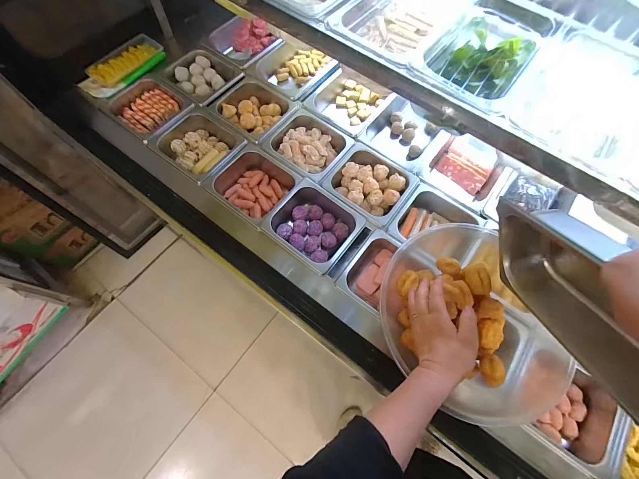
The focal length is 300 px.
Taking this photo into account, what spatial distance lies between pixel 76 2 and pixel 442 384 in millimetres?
1258

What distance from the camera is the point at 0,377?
3.436 ft

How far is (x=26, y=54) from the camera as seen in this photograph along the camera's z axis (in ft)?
1.910

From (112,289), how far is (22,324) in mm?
312

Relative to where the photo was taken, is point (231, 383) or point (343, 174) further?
point (231, 383)

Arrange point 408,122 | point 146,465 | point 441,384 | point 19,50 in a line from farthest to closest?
1. point 146,465
2. point 408,122
3. point 19,50
4. point 441,384

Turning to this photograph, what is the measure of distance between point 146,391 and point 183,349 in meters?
0.221

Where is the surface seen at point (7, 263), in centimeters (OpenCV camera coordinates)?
(-108.5, 8.2, 103.0)

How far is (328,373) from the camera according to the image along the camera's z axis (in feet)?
3.978

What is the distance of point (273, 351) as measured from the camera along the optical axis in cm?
124.6

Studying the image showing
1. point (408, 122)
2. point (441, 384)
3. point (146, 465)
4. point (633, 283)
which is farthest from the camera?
point (146, 465)

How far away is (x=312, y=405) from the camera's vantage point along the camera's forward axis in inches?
46.50

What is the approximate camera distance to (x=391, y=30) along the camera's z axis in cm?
58.9

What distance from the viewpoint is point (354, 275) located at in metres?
0.618

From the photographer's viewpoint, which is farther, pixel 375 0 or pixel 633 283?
pixel 375 0

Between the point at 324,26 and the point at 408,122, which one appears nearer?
the point at 324,26

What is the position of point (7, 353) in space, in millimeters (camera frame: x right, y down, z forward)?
(-1060, 389, 1009)

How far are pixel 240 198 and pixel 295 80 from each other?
0.426m

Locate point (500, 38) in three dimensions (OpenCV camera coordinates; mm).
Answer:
(367, -407, 601)

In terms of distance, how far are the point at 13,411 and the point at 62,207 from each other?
0.830 meters

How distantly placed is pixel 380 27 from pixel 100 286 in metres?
1.400

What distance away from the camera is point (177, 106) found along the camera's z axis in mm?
749

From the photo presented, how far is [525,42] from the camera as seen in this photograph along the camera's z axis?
580mm
